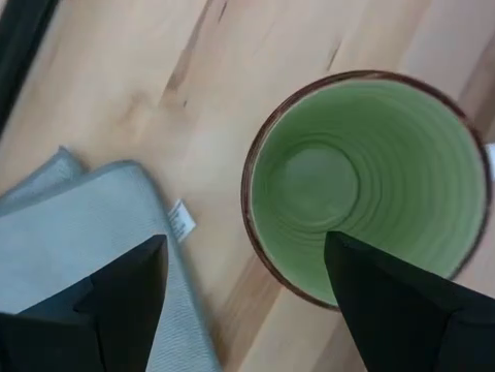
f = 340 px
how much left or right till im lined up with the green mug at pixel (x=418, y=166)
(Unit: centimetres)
Right 7.8 cm.
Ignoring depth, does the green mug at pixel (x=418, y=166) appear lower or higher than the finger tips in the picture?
Higher.
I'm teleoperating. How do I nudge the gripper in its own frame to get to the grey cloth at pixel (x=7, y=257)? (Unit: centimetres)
Left 15.1 cm, down 6.6 cm, forward 10.0 cm.
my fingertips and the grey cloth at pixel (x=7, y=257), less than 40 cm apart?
Yes.
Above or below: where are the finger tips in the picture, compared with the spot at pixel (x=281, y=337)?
Above.
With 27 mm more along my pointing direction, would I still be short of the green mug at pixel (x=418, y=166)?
Yes.
